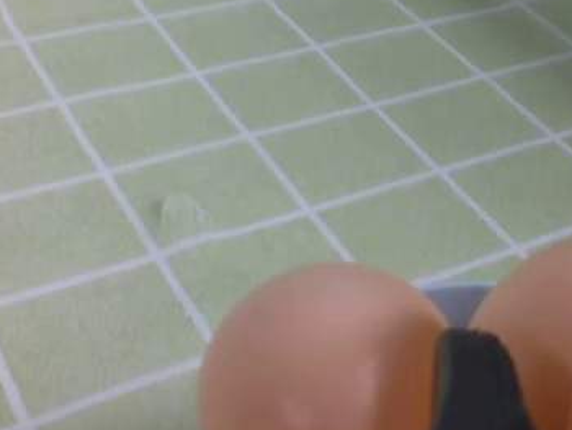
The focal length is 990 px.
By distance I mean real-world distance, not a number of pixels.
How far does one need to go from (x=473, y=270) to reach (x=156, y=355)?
10.4 centimetres

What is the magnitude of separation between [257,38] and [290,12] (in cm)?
2.9

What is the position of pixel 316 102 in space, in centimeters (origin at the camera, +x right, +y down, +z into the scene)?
(1.2, -4.4, 38.4)

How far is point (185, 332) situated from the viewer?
28.3 cm

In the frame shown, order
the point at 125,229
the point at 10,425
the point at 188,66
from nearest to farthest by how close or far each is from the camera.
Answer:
the point at 10,425, the point at 125,229, the point at 188,66

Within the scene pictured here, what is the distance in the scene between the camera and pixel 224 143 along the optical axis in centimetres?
35.8

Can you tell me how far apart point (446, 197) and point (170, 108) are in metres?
0.11

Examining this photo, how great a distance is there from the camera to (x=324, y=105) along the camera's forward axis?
383 mm

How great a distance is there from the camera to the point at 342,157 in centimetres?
35.8

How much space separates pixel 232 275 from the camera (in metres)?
0.30

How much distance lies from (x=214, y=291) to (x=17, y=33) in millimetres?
171

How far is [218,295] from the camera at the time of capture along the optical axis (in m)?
0.30

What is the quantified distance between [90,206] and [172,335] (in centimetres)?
6.4

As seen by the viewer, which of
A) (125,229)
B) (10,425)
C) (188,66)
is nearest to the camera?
(10,425)

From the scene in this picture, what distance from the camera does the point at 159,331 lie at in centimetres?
28.3

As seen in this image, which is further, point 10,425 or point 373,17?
point 373,17

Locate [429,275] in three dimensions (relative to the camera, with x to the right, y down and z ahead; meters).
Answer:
(0.045, 0.019, 0.310)

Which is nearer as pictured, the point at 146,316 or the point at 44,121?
the point at 146,316

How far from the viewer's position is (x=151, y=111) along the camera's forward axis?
371mm

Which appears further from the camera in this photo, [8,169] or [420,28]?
[420,28]

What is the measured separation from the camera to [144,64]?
398mm

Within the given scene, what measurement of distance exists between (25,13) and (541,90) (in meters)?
0.22

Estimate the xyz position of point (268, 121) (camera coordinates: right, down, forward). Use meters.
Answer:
(-0.006, -0.035, 0.372)
